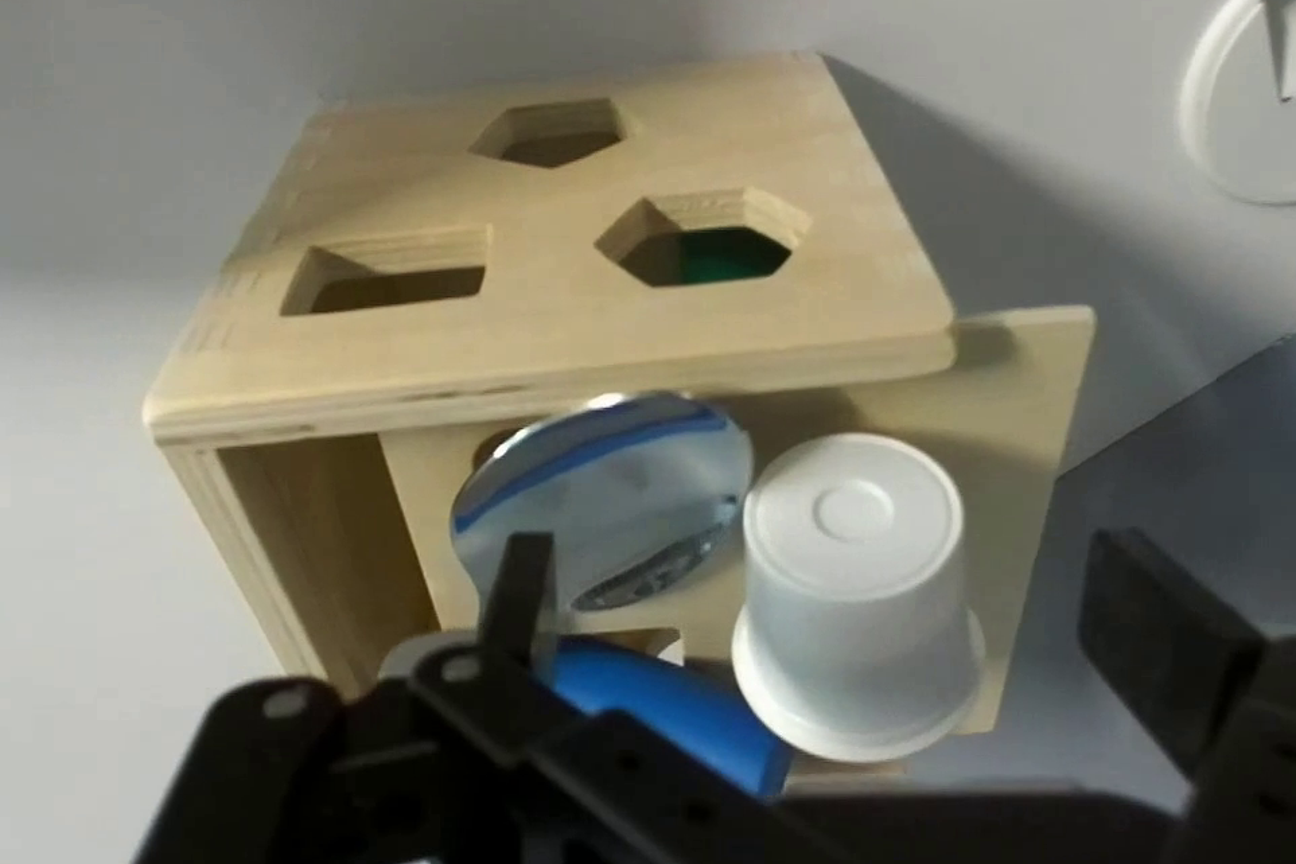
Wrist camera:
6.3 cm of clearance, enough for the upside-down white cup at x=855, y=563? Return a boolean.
True
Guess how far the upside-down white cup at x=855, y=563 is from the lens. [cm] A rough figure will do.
17 cm.
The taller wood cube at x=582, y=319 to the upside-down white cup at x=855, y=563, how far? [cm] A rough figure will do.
7 cm.
